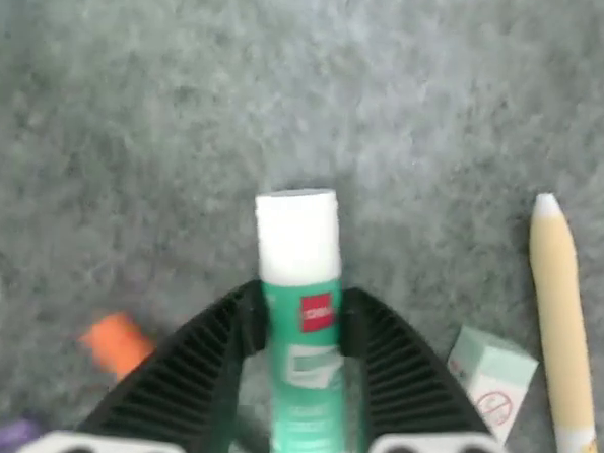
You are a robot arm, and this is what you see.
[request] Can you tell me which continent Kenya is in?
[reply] Kenya is in Africa.
[request] The point at pixel (x=117, y=340) to the spot at pixel (x=92, y=13), how far? Reply in plain English.
[reply] The distance separating the point at pixel (x=117, y=340) and the spot at pixel (x=92, y=13) is roughly 0.08 m.
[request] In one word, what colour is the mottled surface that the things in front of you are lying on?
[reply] Grey
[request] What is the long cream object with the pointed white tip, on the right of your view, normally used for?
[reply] Writing or drawing.
[request] Compute the depth of the spot at pixel (x=182, y=351) in camera coordinates. Reply in plain English.
[reply] The image puts the spot at pixel (x=182, y=351) at a depth of 0.10 m.
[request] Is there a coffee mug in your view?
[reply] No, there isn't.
[request] How far is it from the small mint eraser box at pixel (x=494, y=374) over to the cream pencil at pixel (x=555, y=287)? Reply in plain English.
[reply] The Euclidean distance from the small mint eraser box at pixel (x=494, y=374) to the cream pencil at pixel (x=555, y=287) measures 0.03 m.
